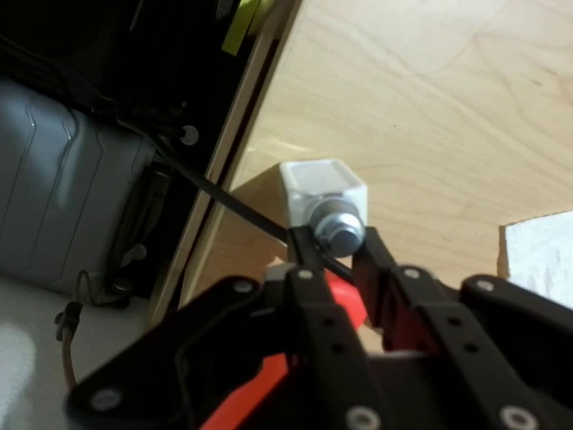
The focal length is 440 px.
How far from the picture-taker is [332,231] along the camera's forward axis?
16.1cm

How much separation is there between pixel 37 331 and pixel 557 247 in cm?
82.4

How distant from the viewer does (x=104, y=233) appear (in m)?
0.78

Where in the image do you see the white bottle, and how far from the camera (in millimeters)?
[323,180], 189 millimeters

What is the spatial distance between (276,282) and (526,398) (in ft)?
0.23

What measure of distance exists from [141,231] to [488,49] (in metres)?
0.81

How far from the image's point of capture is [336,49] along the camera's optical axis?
0.674 ft

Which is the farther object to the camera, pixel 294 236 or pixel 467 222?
pixel 467 222

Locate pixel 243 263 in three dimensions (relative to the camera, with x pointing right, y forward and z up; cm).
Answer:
(-2.3, 23.3, -2.6)

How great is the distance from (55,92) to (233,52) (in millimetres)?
340

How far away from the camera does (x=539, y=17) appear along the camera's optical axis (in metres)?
0.22

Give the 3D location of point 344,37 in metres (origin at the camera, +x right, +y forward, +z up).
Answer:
(0.026, 0.204, 0.082)

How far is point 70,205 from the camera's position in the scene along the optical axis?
752 millimetres

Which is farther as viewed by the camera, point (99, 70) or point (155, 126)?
point (155, 126)

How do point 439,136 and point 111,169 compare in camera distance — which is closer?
point 439,136

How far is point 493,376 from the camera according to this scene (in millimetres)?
81

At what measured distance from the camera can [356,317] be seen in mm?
208

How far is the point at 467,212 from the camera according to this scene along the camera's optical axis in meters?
0.24
